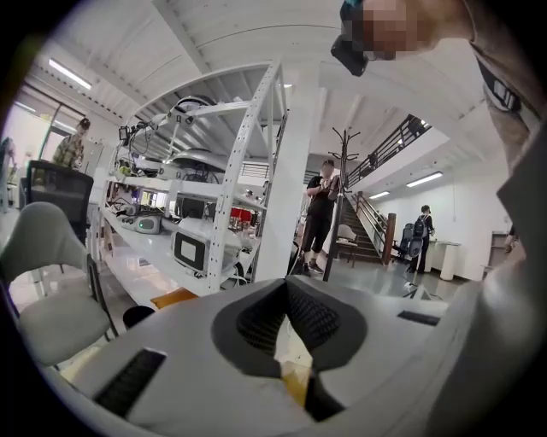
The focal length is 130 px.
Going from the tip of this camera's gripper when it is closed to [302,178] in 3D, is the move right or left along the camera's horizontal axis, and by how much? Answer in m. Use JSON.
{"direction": "right", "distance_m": 0.135}

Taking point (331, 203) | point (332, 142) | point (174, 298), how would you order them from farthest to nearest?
point (332, 142) → point (331, 203) → point (174, 298)

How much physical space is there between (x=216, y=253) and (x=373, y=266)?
116.31 inches

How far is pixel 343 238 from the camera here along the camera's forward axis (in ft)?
7.51

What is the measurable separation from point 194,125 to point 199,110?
175mm

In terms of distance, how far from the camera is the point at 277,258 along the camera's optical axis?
80.5 centimetres

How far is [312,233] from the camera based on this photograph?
4.960 feet

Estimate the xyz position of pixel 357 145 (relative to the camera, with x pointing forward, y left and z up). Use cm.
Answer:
(501.5, -358.8, 329.3)

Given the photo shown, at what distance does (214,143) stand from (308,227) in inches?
50.50

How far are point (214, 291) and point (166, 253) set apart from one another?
38.9 centimetres

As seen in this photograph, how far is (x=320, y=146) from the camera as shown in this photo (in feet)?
18.30

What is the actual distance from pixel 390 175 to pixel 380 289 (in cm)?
299.5

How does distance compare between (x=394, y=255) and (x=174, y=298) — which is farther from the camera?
(x=394, y=255)

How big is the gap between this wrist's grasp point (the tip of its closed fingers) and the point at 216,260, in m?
0.40

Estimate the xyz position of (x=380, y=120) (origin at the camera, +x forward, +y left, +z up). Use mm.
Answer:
(3296, -3637, 3472)

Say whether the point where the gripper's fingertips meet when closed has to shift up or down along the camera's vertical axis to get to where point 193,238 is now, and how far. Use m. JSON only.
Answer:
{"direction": "down", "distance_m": 0.044}

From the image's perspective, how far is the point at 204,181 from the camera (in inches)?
23.97

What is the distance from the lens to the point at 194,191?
0.43 meters

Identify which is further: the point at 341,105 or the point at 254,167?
the point at 254,167

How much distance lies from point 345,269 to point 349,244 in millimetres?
450

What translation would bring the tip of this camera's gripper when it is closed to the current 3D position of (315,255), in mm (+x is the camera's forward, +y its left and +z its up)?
(1501, -457, -461)

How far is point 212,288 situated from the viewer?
41.1 cm

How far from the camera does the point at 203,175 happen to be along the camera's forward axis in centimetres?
61.3

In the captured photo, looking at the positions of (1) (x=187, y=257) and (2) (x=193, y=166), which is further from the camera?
(2) (x=193, y=166)

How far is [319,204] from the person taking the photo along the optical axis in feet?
4.95

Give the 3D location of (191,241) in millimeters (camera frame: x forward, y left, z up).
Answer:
(502, 392, -111)

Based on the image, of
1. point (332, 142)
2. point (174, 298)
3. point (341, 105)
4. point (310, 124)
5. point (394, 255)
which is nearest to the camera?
point (174, 298)
